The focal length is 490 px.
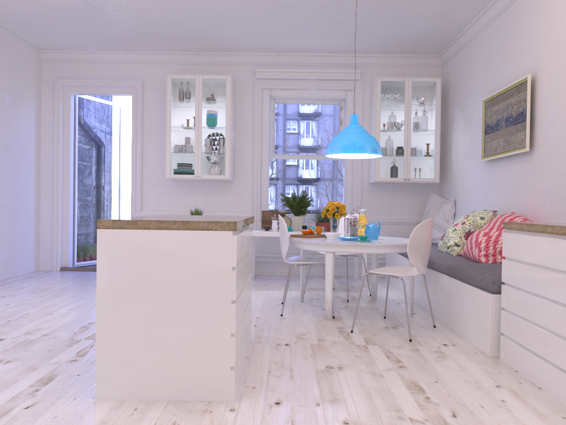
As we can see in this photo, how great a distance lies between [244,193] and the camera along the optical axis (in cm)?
655

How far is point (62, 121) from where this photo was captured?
6564 mm

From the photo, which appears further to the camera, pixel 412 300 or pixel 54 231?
pixel 54 231

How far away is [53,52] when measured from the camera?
650cm

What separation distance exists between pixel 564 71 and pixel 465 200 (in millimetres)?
2156

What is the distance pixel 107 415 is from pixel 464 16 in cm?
498

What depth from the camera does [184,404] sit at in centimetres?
225

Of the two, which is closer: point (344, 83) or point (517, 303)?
point (517, 303)

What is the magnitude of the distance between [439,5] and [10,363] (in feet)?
15.5

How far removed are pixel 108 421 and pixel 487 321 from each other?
2276 mm

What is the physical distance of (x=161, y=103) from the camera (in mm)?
6543

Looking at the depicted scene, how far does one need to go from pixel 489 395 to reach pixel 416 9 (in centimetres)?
394

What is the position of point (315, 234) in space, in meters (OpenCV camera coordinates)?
(0.31, 0.21, 4.64)

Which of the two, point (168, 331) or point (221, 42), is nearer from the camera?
point (168, 331)

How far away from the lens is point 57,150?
6545 mm

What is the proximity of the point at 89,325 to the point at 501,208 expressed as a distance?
3745mm

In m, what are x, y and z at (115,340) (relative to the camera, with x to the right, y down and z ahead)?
(-0.78, 0.60, 2.29)

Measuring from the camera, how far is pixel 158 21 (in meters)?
5.41

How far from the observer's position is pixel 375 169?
613 centimetres

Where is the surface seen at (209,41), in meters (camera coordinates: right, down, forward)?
(-0.91, -2.11, 6.06)

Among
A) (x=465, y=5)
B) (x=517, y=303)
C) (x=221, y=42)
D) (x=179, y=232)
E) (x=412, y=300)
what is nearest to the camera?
(x=179, y=232)

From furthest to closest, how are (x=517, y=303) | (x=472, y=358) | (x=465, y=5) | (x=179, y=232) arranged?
(x=465, y=5), (x=472, y=358), (x=517, y=303), (x=179, y=232)

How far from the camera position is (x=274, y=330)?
142 inches
